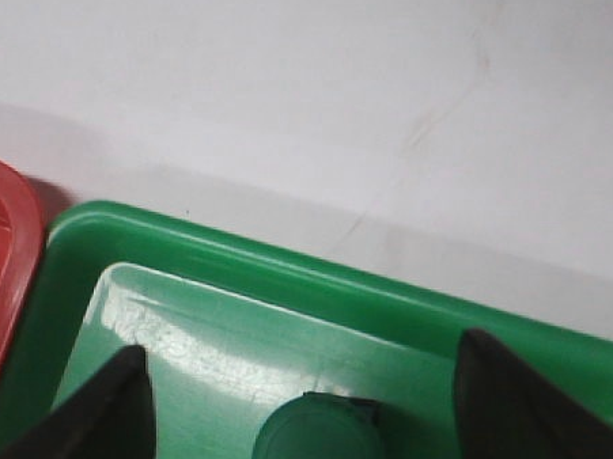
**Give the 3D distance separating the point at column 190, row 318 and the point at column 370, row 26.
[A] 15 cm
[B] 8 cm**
[A] 15 cm

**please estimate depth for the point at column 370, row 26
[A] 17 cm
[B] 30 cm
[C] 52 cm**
[B] 30 cm

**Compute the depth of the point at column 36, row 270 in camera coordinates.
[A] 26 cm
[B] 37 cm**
[A] 26 cm

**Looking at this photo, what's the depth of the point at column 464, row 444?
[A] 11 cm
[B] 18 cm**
[A] 11 cm

